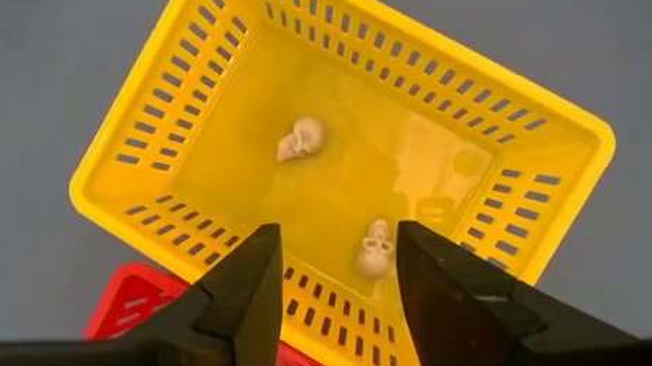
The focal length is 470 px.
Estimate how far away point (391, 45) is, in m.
0.168
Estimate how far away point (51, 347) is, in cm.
3.6
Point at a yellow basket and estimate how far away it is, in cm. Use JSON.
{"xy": [462, 152], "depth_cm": 20.7}
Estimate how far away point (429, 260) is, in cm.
8.4
